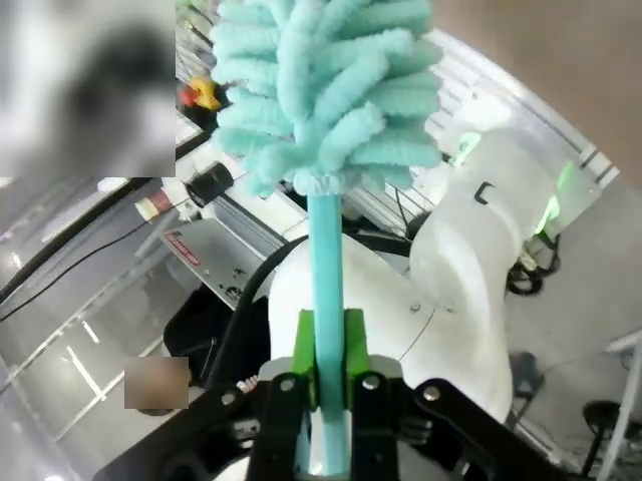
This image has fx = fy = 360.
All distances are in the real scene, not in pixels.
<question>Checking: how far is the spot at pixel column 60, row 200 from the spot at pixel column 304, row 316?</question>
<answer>Approx. 3946 mm.</answer>
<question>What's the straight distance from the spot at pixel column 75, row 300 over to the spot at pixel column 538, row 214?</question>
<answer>Approx. 3199 mm.</answer>
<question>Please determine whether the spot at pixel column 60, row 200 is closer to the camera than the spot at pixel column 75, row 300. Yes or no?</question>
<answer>No.</answer>
